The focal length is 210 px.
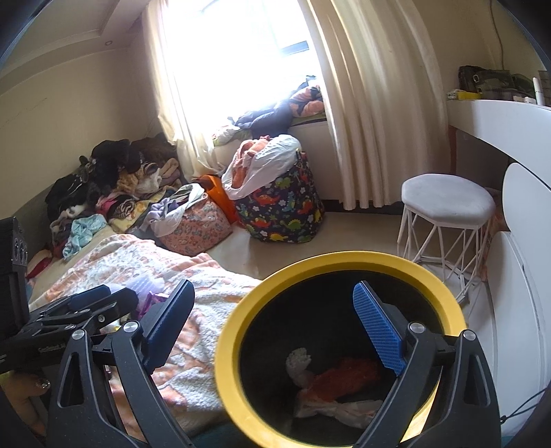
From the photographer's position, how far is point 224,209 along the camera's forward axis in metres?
1.634

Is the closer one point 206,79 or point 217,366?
point 217,366

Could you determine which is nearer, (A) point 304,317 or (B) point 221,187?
(A) point 304,317

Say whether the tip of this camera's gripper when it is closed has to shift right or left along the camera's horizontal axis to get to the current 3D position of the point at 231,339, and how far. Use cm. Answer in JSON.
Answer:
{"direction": "left", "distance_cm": 4.8}

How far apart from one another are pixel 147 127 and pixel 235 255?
2.097 meters

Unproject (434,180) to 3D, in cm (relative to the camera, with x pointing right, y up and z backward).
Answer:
(56.4, 16.1, -57.1)

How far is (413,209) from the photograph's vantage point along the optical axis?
0.519m

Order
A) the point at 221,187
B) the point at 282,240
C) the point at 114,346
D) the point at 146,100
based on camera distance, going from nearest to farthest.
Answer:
1. the point at 114,346
2. the point at 282,240
3. the point at 221,187
4. the point at 146,100

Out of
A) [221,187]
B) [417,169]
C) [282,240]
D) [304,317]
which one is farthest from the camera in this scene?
[221,187]

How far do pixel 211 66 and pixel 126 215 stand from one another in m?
1.549

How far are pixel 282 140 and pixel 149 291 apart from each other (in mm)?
1011

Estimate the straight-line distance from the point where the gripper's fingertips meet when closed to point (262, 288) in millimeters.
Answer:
151

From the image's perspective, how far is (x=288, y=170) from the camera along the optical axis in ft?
3.474

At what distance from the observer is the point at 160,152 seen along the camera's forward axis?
1.611m

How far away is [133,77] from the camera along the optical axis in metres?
1.758

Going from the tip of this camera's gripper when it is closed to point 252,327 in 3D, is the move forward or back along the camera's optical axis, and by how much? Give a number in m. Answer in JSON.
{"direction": "forward", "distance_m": 0.112}

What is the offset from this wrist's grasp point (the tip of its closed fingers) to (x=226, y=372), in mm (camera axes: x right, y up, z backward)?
(-48, -107, -40)

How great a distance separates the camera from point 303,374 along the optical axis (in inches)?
11.42

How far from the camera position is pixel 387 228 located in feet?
3.667

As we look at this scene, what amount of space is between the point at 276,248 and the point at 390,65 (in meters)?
1.233

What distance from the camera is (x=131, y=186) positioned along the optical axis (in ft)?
4.622

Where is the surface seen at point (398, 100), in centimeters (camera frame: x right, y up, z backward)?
(62.5, 63.3, -78.4)

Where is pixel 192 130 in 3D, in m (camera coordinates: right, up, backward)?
(-0.660, 0.770, -1.493)

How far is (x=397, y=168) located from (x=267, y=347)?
1123 mm

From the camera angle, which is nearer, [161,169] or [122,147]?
[122,147]

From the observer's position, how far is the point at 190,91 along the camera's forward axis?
139.2 cm

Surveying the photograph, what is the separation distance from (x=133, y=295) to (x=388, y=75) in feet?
4.024
